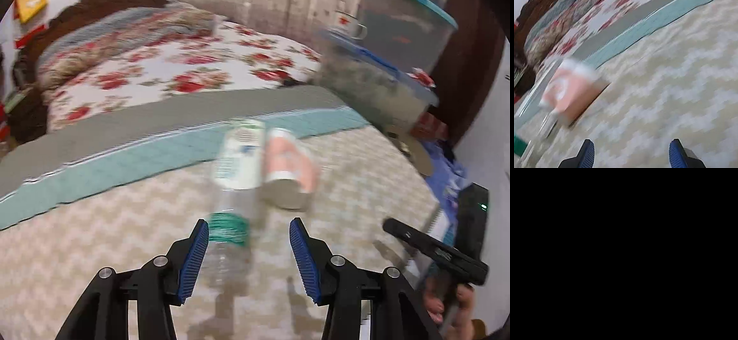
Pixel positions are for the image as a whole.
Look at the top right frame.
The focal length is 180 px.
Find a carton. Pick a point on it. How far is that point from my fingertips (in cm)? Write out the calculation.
Where the fingertips would meet: at (632, 152), depth ≈ 12.9 cm
Carton: at (573, 95), depth ≈ 22.0 cm
Forward = object depth − fingertip depth = 22.0 − 12.9 = 9.1 cm
Right of the fingertips ≈ -7.4 cm
Down from the fingertips ≈ -4.6 cm
Total distance = √(forward² + right² + down²) = √(9.1² + (-7.4)² + (-4.6)²) = 12.6 cm
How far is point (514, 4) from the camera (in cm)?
164.7
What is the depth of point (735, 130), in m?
0.111
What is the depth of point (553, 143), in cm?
24.1
